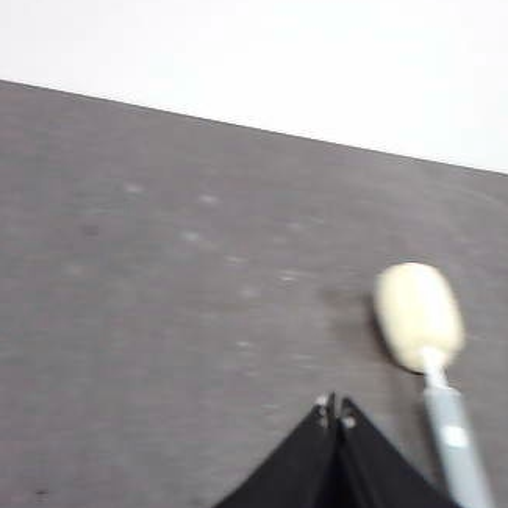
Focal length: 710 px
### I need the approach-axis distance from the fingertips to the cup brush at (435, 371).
I'd say 0.298 m.

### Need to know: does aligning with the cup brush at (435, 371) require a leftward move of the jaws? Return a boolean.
False

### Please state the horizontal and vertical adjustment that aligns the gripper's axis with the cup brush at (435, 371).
Move the gripper 0.065 m right and 0.147 m down.

